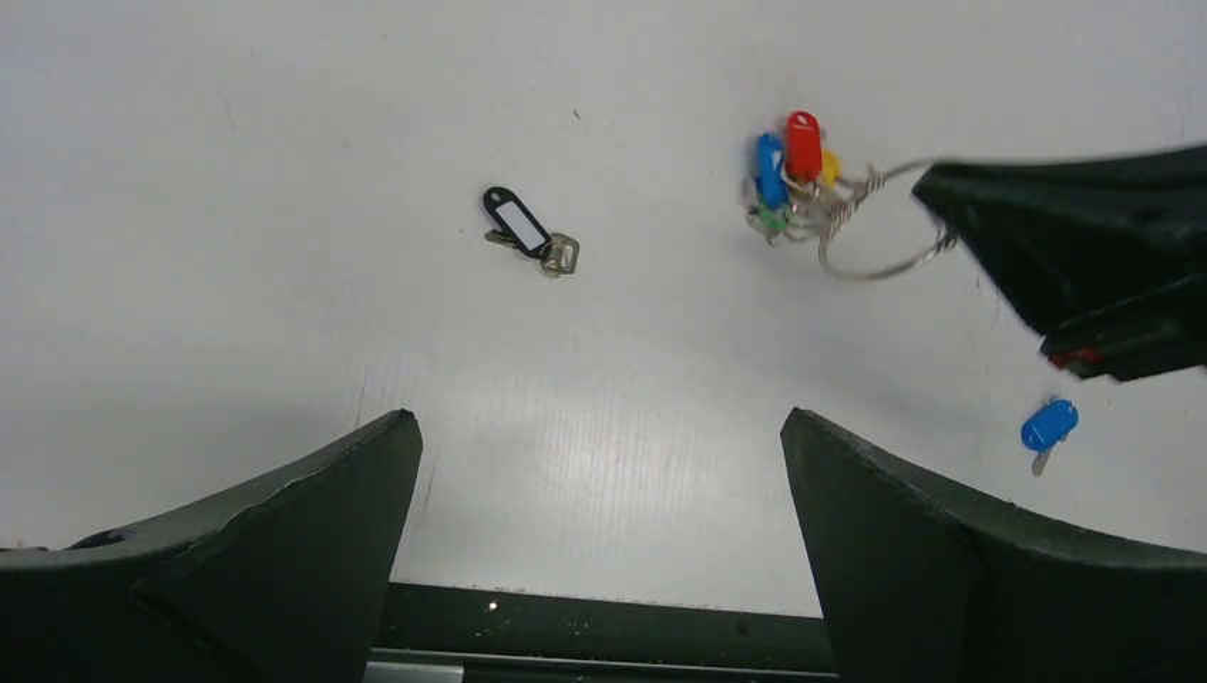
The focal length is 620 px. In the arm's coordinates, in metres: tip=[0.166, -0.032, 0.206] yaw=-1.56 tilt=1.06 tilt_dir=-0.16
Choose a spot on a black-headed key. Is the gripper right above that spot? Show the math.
Black-headed key: pixel (521, 228)
Where the gripper would land: (507, 438)
Offset right in the picture ≈ 0.004 m
Offset up in the picture ≈ 0.114 m
Picture right, in the arm's axes = (cos(yaw), sin(yaw)) = (cos(-1.56), sin(-1.56)) = (0.011, -1.000)
Picture up, in the arm's axes = (-sin(yaw), cos(yaw)) = (1.000, 0.011)
Move = offset right * picture right + offset up * picture up = 0.004 * (0.011, -1.000) + 0.114 * (1.000, 0.011) = (0.114, -0.003) m
Target = tip + move = (0.166, -0.032) + (0.114, -0.003) = (0.280, -0.035) m
Length of the move = sqrt(0.114^2 + (-0.003)^2) = 0.114 m
Lined up (within 0.02 m)? 0.114 >= 0.02, so no
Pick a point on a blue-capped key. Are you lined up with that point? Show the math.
Blue-capped key: pixel (1049, 427)
Where the gripper would land: (507, 438)
Offset right in the picture ≈ 0.373 m
Offset up in the picture ≈ 0.008 m
Picture right, in the arm's axes = (cos(yaw), sin(yaw)) = (cos(-1.56), sin(-1.56)) = (0.011, -1.000)
Picture up, in the arm's axes = (-sin(yaw), cos(yaw)) = (1.000, 0.011)
Move = offset right * picture right + offset up * picture up = 0.373 * (0.011, -1.000) + 0.008 * (1.000, 0.011) = (0.012, -0.373) m
Target = tip + move = (0.166, -0.032) + (0.012, -0.373) = (0.178, -0.405) m
Length of the move = sqrt(0.012^2 + (-0.373)^2) = 0.373 m
Lined up (within 0.02 m)? 0.373 >= 0.02, so no
